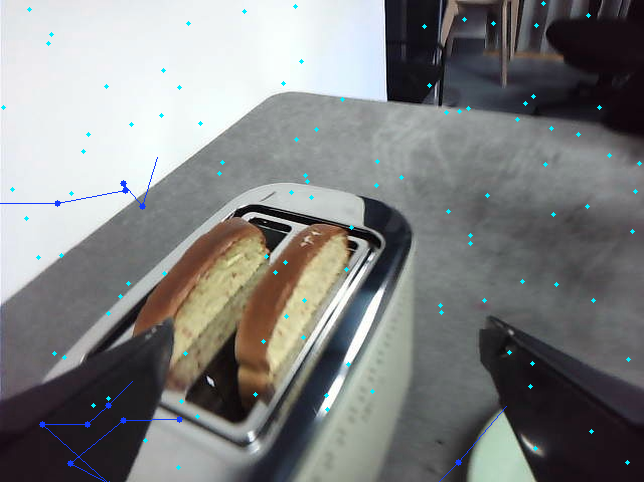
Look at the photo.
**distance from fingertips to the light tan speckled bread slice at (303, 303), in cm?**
Around 11.7cm

